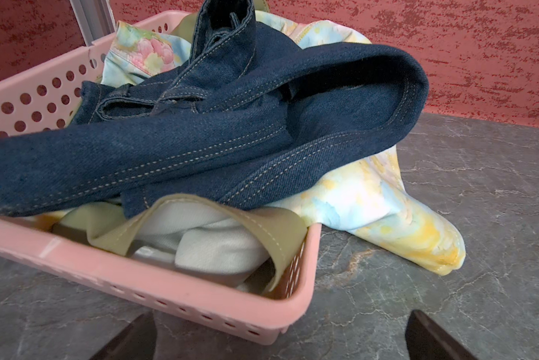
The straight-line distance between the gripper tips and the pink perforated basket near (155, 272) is 55 millimetres.
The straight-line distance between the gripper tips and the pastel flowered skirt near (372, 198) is 90 millimetres.
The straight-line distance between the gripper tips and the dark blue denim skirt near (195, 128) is 105 millimetres.
